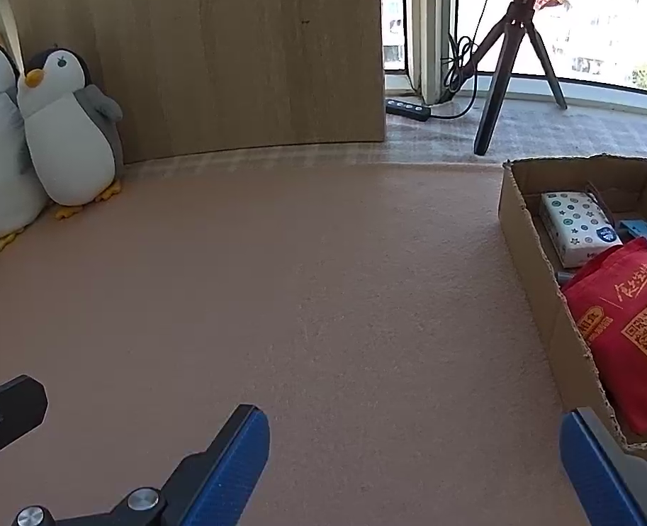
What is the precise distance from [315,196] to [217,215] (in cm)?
10.7

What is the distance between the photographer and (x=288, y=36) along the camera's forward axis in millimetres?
452

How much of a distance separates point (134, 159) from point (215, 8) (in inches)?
9.79

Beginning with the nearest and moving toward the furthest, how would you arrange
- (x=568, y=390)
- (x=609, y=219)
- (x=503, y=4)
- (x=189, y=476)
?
(x=189, y=476) < (x=568, y=390) < (x=609, y=219) < (x=503, y=4)

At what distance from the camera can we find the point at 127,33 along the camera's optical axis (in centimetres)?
47.6

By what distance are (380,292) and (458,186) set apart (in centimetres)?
15.6

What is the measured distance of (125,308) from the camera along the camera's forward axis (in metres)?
0.389

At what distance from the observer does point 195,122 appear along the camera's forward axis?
53.8cm

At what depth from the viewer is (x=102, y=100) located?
1.594 ft

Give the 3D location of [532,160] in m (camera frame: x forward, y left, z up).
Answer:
(0.337, -0.175, 0.091)

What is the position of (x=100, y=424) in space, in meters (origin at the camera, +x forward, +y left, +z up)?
(0.307, 0.187, -0.123)

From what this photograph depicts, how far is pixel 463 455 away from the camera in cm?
24.4

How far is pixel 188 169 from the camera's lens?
54.2 centimetres

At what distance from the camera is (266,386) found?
0.307 m

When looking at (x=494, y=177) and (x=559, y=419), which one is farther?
(x=494, y=177)

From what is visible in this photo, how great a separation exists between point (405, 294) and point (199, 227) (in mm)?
233

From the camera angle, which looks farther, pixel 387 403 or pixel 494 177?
pixel 494 177

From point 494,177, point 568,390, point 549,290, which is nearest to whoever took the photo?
point 568,390

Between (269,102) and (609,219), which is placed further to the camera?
(269,102)

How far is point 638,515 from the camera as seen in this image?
0.055 metres

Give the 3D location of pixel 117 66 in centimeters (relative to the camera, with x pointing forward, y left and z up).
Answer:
(50.7, 29.1, 26.3)

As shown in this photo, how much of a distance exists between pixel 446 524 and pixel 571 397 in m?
0.112

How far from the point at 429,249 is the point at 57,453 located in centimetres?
36.9
